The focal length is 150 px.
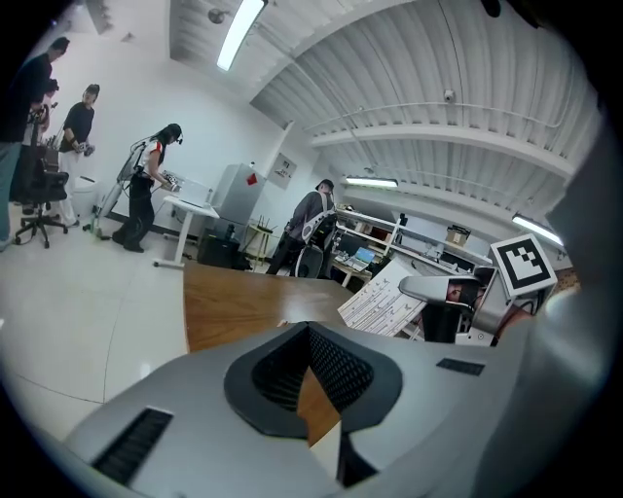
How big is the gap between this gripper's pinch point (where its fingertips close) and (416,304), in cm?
15.3

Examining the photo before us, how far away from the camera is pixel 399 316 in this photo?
17.4 cm

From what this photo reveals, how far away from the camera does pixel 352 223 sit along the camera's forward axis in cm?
412.3

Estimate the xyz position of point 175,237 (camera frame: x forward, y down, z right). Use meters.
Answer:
(1.925, -0.155, -2.198)

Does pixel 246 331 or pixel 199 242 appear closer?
pixel 246 331

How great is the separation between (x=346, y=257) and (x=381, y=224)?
1.283 metres

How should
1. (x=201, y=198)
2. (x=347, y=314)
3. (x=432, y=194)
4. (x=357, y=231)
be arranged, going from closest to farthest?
(x=347, y=314) < (x=201, y=198) < (x=432, y=194) < (x=357, y=231)

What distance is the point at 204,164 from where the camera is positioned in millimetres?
1865

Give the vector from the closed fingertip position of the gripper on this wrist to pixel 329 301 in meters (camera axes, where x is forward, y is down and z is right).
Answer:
(0.613, 0.224, 0.096)

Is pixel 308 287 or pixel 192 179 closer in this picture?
pixel 308 287

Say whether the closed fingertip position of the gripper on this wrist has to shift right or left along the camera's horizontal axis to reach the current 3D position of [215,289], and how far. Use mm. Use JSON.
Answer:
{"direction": "left", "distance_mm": 295}

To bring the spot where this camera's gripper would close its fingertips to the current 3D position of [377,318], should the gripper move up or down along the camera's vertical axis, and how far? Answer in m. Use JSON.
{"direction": "down", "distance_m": 0.051}

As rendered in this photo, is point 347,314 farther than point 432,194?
No

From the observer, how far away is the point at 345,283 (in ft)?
6.882

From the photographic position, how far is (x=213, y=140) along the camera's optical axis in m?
1.798

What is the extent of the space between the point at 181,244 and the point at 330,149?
11.165ft

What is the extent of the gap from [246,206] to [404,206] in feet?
11.549

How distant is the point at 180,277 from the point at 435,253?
155.81 inches

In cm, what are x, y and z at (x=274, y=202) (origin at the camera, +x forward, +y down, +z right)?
(278.6, -87.8, -67.4)

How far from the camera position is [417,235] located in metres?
2.505

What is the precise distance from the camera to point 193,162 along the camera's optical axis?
173.2 cm

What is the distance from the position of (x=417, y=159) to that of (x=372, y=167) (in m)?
0.889

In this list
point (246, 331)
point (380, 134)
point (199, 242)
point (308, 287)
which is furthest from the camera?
point (199, 242)

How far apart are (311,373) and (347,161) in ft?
13.026

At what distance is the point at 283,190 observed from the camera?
2.824 m

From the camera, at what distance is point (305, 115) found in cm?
215.5

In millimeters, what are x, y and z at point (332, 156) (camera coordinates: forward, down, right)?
(3290, -2276, 579)
